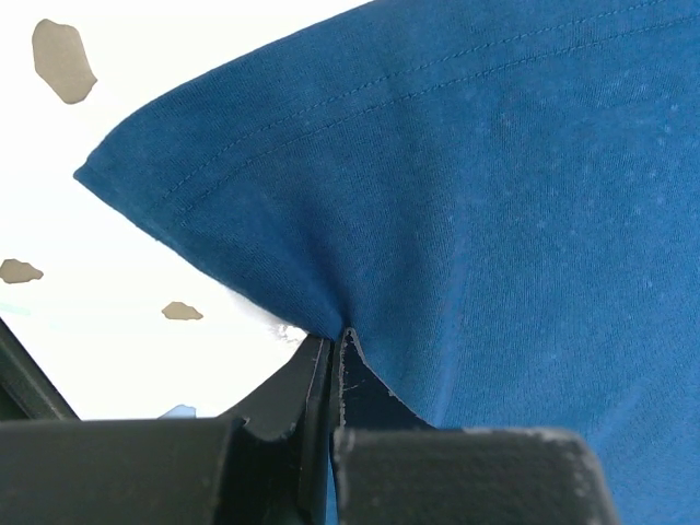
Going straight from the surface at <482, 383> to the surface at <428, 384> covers 2.3 centimeters.
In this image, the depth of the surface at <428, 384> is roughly 16.0 centimeters.
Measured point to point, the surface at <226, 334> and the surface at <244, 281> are 2.3 centimeters apart.
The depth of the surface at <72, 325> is 13.8 centimeters.
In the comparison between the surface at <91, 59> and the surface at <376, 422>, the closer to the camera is the surface at <376, 422>.
